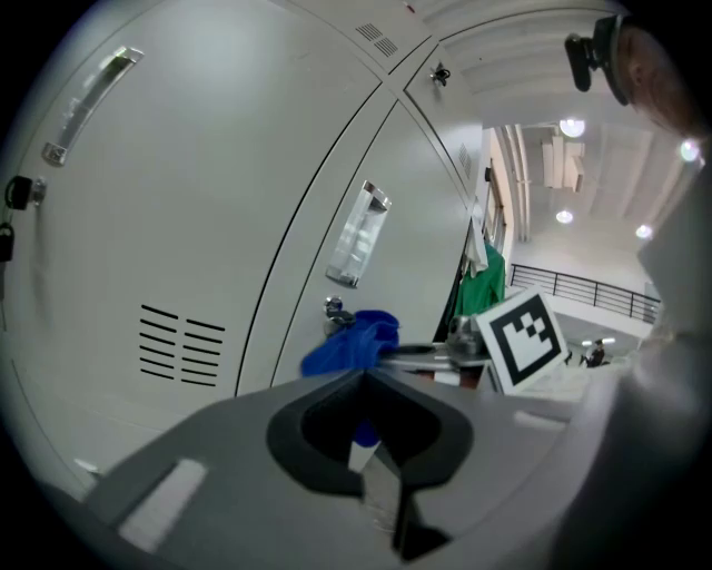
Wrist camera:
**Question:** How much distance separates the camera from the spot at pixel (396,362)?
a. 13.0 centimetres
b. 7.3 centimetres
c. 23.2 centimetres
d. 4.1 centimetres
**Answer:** a

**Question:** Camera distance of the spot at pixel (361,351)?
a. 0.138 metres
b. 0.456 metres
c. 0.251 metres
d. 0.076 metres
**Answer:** a

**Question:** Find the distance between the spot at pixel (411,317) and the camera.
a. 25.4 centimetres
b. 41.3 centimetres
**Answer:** a

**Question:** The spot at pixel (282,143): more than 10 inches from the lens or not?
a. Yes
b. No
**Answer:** b

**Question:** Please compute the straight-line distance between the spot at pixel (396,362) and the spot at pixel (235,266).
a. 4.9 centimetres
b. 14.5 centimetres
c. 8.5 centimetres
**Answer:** b

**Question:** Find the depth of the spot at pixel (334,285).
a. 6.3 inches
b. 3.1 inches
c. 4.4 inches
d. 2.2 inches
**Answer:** a

